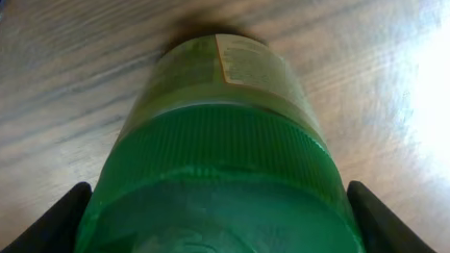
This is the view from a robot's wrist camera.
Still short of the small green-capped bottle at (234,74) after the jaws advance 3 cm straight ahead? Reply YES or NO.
NO.
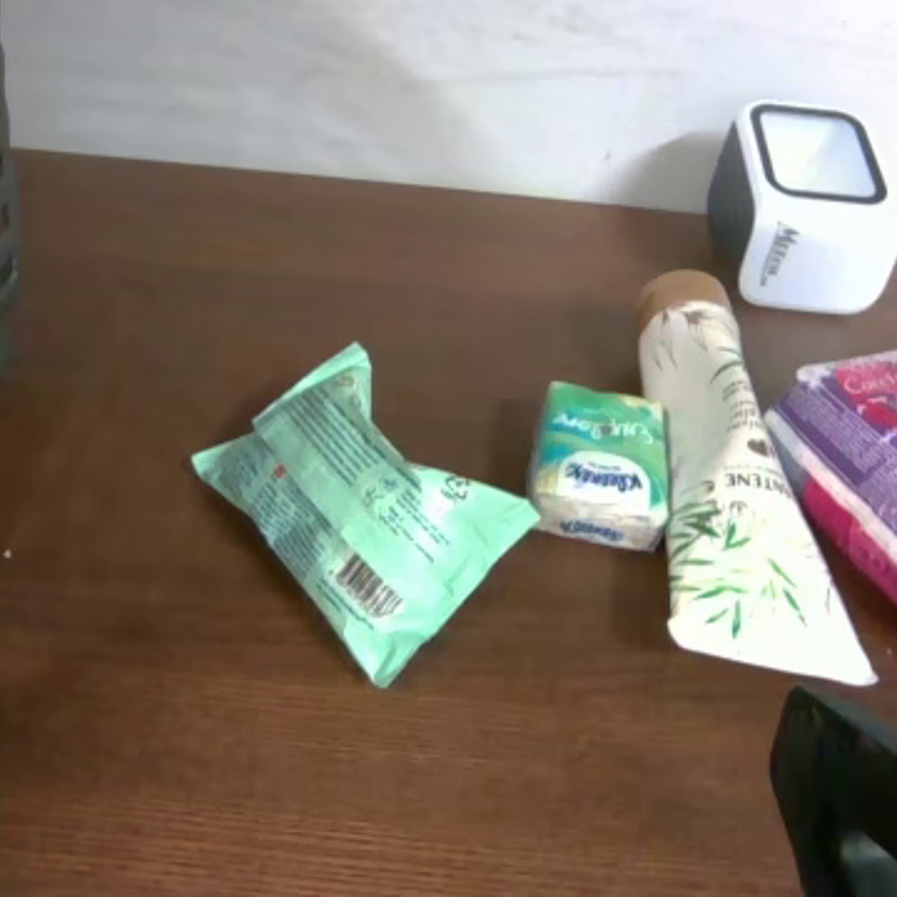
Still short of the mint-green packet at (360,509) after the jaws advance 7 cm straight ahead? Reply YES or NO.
YES.
